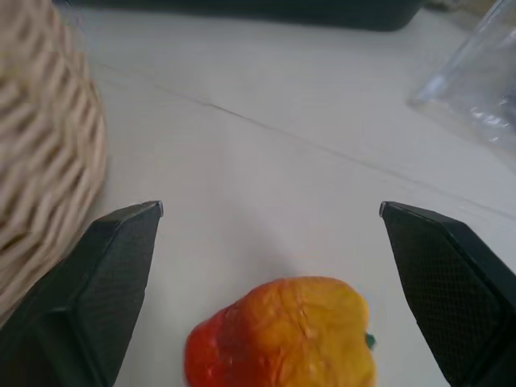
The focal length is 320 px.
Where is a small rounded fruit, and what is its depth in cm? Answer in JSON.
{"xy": [282, 334], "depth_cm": 10.6}
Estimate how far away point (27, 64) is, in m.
0.10
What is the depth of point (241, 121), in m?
0.23
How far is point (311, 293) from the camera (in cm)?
11.8
